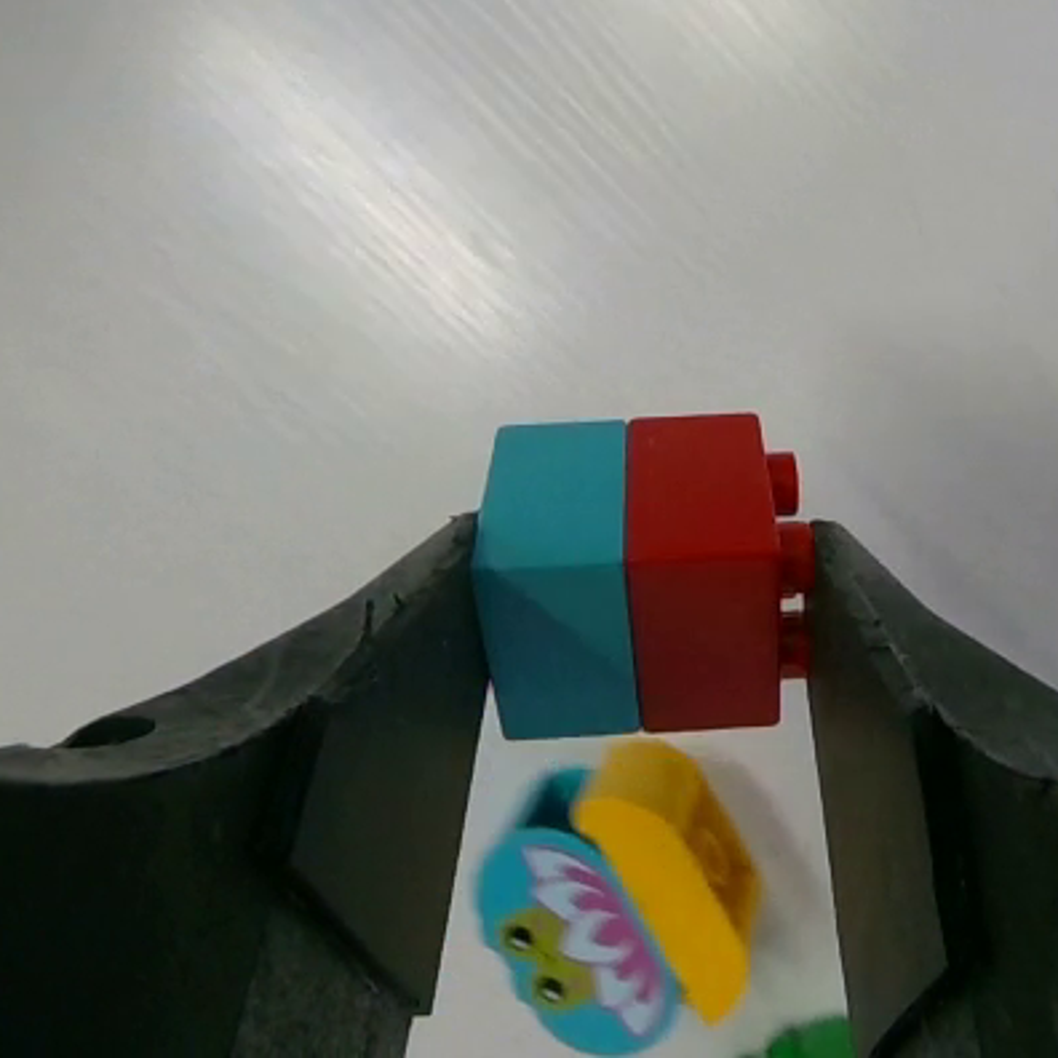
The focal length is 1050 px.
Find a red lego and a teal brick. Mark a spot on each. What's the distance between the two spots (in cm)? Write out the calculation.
Red lego: at (709, 551), depth: about 12.7 cm
Teal brick: at (549, 535), depth: about 13.1 cm
Offset across the image: about 2.0 cm
Depth offset = 13.1 - 12.7 = 0.4 cm
Total distance = sqrt(offset across the image^2 + depth offset^2) = sqrt(2.0^2 + 0.4^2) = 2.0 cm
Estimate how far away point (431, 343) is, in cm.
26.3
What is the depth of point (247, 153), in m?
0.26
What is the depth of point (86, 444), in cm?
28.5
